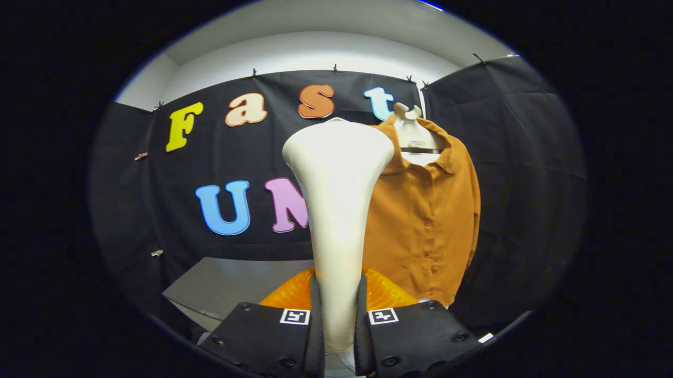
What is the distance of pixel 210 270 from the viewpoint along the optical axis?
0.397 metres

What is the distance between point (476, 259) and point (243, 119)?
1.545m

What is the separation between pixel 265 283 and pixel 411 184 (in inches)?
18.53

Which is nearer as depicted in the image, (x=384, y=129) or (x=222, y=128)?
(x=384, y=129)

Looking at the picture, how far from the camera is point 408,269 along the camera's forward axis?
1.226ft

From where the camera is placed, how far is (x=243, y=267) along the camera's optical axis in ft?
1.469

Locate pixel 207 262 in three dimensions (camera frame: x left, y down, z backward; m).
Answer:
(0.487, 0.281, -0.441)

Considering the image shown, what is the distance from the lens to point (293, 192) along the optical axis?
0.854 m

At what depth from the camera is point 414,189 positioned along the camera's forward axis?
0.361m

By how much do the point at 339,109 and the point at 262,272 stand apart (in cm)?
98.6

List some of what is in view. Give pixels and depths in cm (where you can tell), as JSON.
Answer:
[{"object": "shirt", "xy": [425, 220], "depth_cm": 37.1}, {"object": "booth wall", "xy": [525, 174]}, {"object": "tabletop", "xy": [225, 283], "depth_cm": 34.8}, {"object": "garment steamer", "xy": [337, 210], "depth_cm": 10.7}, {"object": "hanger", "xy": [412, 128]}]

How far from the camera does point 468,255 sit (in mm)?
389

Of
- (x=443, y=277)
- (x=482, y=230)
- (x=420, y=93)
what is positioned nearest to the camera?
(x=443, y=277)

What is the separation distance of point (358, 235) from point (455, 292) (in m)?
0.572

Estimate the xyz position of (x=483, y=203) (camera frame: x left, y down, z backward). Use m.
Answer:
(-0.757, 0.045, -0.675)

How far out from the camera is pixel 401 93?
3.198ft

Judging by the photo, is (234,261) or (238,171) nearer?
(234,261)

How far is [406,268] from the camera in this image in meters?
0.373
